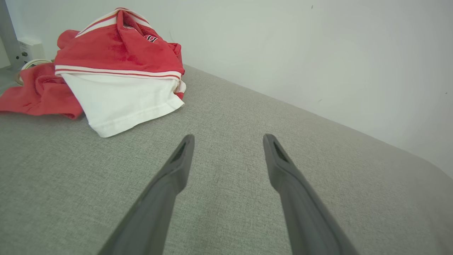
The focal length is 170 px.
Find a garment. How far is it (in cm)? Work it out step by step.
Pixel: (118, 64)
Edges: (73, 91), (179, 45)
Size in pixels = sqrt((179 - 73)**2 + (91 - 45)**2) = 116 px
Physical size ~ 18.2 cm
Distance = focal length * physical size / size in pixels = 170 * 18.2 / 116 = 26.7 cm
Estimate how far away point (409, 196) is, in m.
0.27
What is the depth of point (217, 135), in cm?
24.7
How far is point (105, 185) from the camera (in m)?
0.16
